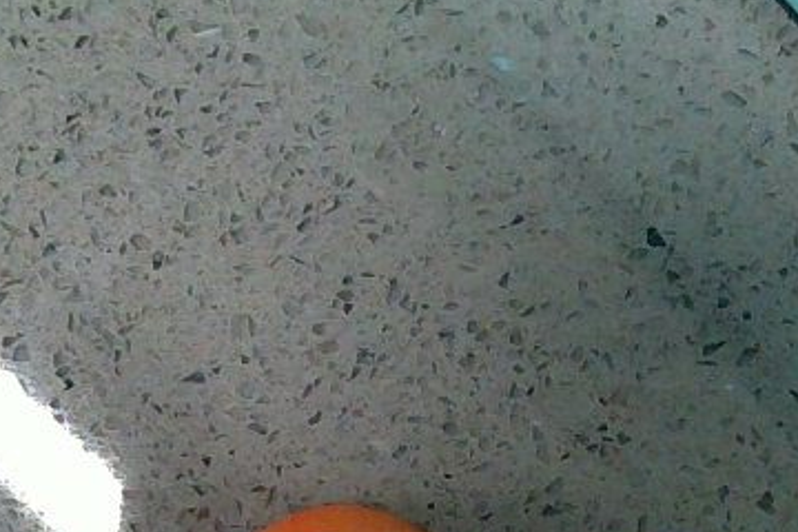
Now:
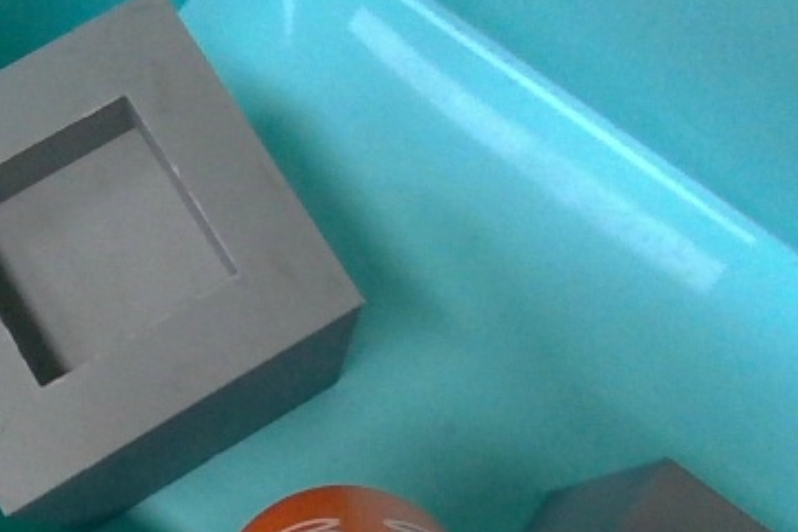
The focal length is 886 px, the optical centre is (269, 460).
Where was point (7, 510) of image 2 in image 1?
out of view
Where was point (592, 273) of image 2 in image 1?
out of view
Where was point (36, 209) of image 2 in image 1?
out of view
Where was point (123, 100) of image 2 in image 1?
out of view
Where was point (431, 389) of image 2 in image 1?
out of view
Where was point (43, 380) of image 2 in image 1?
out of view
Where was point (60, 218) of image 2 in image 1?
out of view
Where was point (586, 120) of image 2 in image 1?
out of view
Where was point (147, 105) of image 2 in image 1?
out of view
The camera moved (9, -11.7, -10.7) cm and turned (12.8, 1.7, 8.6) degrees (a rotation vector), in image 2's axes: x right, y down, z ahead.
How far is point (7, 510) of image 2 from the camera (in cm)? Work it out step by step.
Same point in image 1: out of view, so can't triangulate
Depth by eye: about 18.4 cm
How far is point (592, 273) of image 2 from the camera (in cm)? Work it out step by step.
Same point in image 1: out of view, so can't triangulate
Depth by eye: about 27.5 cm
